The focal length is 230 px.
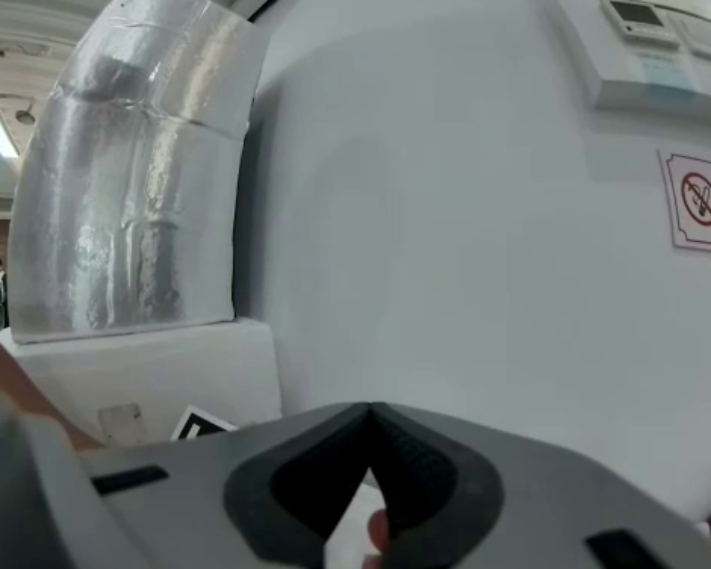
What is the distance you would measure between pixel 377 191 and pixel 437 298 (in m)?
0.174

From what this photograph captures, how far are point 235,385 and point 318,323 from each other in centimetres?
17.5

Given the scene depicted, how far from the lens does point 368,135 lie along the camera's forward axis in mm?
326

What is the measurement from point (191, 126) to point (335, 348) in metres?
0.449

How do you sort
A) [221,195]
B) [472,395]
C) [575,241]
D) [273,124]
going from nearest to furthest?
[575,241] → [472,395] → [221,195] → [273,124]

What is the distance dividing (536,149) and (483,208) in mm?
99

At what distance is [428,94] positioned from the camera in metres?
0.270

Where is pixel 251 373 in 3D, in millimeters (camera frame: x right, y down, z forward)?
(-179, 151, 360)

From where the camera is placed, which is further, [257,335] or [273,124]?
[273,124]

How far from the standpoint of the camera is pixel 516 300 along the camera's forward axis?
0.712 ft

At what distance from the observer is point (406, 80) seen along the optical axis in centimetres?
28.9

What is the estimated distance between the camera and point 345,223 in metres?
0.346

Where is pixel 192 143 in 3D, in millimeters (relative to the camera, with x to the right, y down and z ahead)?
(-274, -238, 306)

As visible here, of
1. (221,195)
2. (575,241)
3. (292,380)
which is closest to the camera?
(575,241)

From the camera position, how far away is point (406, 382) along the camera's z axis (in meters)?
0.288

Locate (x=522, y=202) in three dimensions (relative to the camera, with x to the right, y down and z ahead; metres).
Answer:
(0.185, -0.094, 0.212)

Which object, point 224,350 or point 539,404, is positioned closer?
point 539,404

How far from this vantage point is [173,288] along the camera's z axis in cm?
30.7

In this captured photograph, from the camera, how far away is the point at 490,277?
0.764ft

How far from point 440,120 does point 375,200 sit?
0.145 m

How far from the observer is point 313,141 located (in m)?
0.393

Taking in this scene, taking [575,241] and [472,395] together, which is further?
[472,395]

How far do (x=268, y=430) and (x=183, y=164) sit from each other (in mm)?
420
